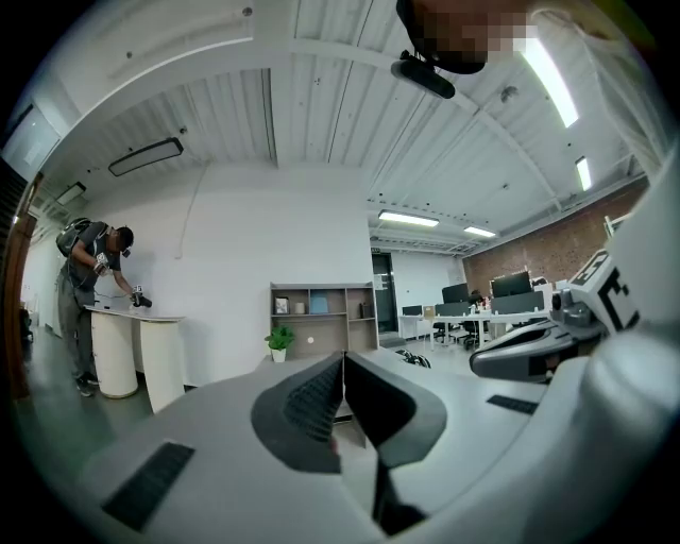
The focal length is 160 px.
Judging by eye, pixel [339, 243] is 1.58 metres from the camera.
From where the picture was taken, pixel [326, 155] is about 1.73 metres away.
Along the camera's viewing axis, pixel [277, 363] is 1.02 metres out.
From pixel [481, 342] to pixel [216, 323] it is 3.52 metres.
As the crow flies, pixel [408, 248] to pixel [326, 155] is 3.37 metres.
